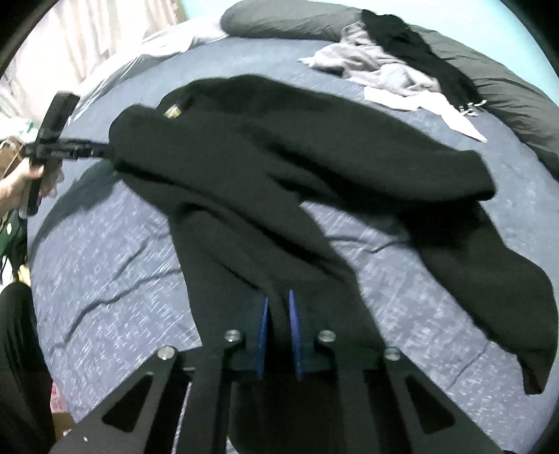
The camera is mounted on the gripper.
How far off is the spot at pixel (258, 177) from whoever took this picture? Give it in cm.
around 20.0 centimetres
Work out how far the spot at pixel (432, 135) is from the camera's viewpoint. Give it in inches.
around 10.9 inches
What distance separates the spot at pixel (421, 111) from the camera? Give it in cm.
around 31.3 centimetres
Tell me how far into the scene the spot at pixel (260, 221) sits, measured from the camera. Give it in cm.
around 17.8 centimetres
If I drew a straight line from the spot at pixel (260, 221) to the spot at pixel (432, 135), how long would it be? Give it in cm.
around 34.8 centimetres
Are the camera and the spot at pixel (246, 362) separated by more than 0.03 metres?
yep
